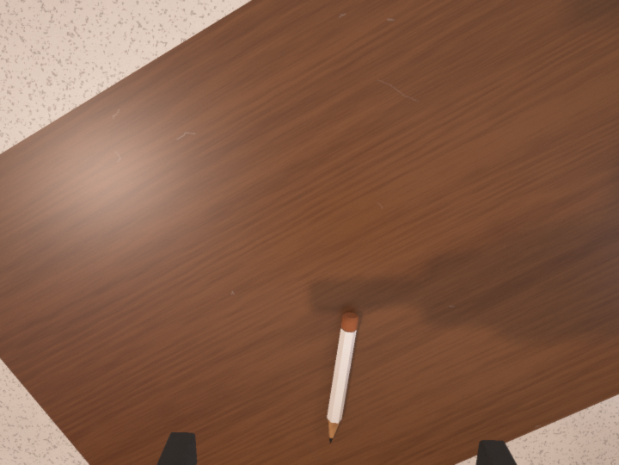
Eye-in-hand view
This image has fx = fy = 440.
[INFO] point x=165, y=267 distance from the pencil at x=341, y=371: 12 centimeters
[INFO] point x=217, y=348 depth: 27 centimeters
[INFO] the pencil at x=341, y=371 camera depth: 27 centimeters
